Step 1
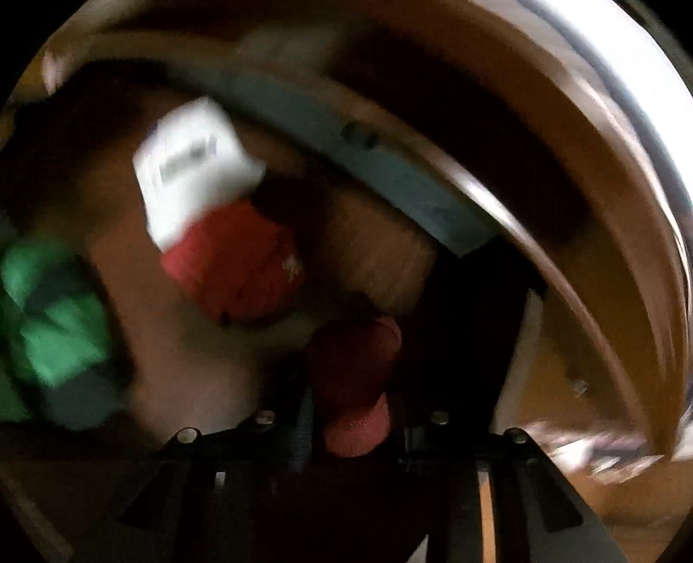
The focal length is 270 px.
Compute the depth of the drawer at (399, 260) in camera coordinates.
~7.0 inches
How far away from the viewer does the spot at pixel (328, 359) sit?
~3.9 inches
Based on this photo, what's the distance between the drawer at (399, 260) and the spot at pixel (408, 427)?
~4.9 inches
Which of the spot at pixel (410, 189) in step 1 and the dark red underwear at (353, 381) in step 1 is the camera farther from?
The spot at pixel (410, 189) in step 1
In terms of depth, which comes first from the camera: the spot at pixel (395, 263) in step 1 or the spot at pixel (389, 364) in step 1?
The spot at pixel (389, 364) in step 1
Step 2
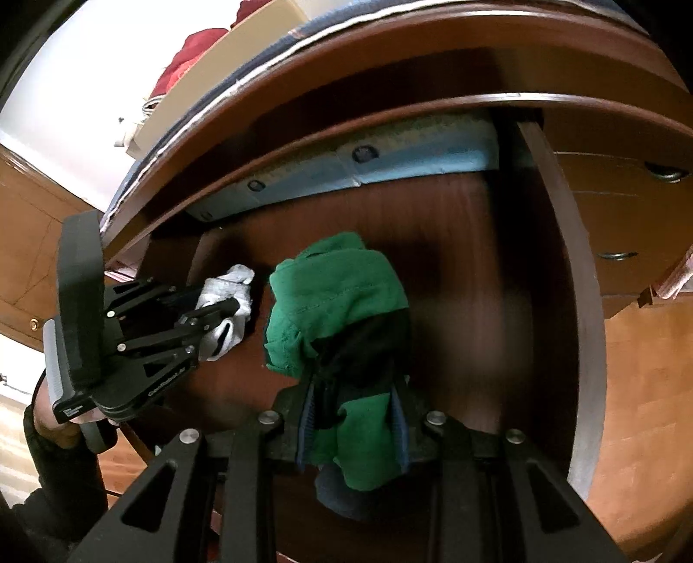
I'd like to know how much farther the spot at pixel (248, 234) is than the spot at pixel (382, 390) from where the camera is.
~7.8 inches
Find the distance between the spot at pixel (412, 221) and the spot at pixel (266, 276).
~5.9 inches
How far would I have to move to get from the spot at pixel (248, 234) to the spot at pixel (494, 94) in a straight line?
~11.3 inches
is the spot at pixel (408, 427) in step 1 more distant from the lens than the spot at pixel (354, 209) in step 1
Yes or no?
No
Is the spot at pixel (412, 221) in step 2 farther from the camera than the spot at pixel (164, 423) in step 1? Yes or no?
Yes
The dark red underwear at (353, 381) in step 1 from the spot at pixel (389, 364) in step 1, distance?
~0.6 inches
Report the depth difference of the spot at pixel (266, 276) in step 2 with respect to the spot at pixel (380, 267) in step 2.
~5.7 inches
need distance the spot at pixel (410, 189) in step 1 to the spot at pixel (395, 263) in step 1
~2.0 inches
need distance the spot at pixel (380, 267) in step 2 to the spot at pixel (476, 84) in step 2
~3.7 inches
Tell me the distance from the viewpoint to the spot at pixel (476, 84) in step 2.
~2.9 inches
